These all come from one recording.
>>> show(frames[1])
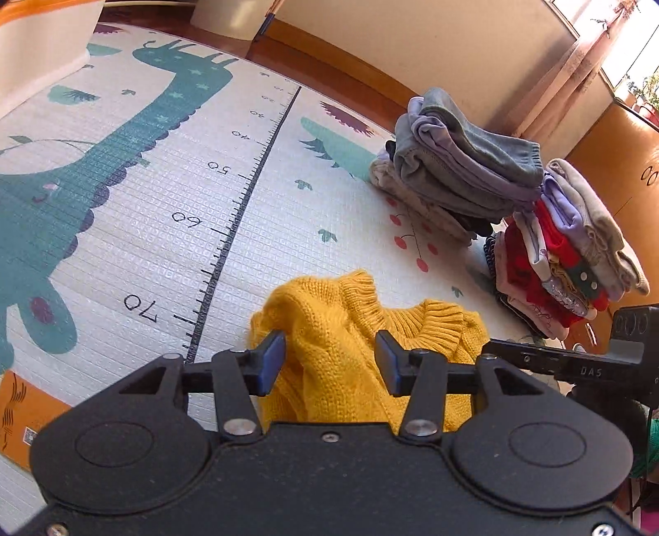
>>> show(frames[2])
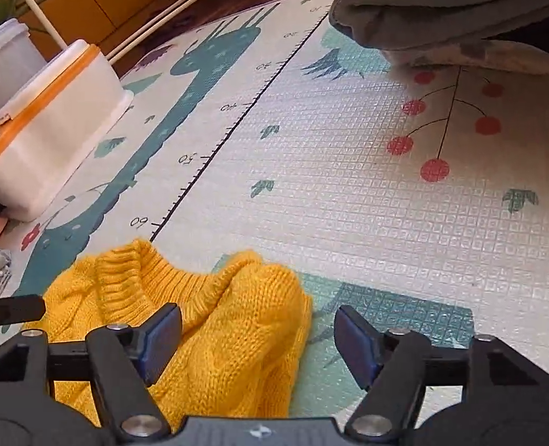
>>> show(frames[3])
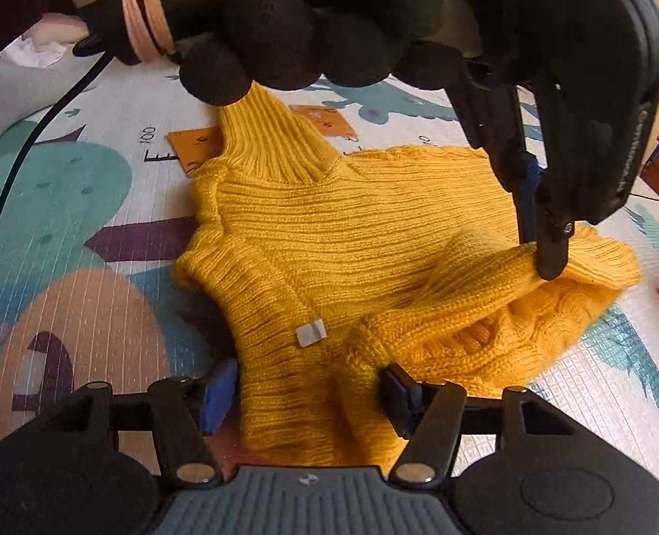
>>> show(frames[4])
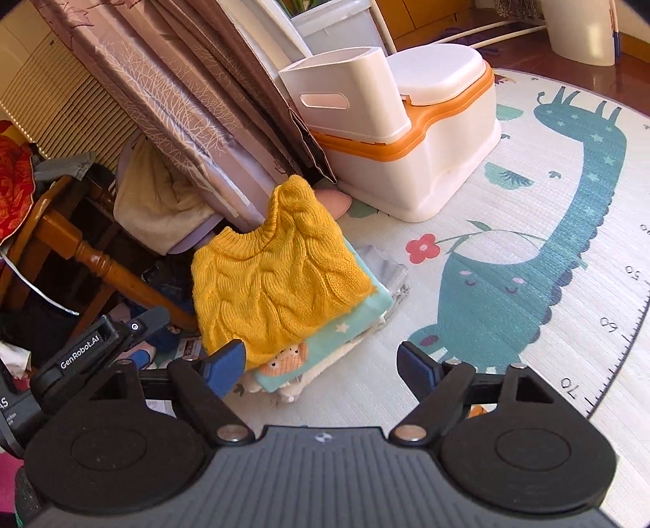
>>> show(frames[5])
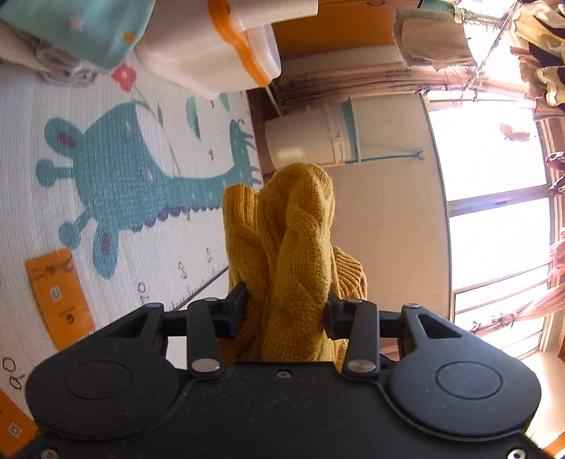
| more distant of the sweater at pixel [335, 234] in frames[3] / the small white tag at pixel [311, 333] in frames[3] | The sweater |
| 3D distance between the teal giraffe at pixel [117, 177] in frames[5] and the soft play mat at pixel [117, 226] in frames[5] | 6cm |
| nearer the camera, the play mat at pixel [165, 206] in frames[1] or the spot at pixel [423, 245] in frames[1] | The play mat at pixel [165, 206] in frames[1] |
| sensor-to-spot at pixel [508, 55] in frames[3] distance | 9cm |
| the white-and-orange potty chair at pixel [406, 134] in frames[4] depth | 39cm |
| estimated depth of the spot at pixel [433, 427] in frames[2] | 5cm |
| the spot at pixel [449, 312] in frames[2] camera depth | 21cm |
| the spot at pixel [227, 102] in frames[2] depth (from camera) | 53cm |
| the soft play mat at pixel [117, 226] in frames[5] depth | 27cm |
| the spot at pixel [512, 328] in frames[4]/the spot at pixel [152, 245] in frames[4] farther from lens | The spot at pixel [152, 245] in frames[4] |
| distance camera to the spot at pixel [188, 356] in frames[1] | 19cm |
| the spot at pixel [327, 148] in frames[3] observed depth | 30cm |
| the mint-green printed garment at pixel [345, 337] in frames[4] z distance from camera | 34cm |
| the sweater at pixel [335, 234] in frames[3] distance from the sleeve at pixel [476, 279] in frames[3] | 10cm |
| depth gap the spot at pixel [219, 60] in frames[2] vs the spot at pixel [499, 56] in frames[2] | 39cm |
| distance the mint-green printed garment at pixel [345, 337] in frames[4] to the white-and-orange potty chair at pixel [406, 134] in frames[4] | 29cm |
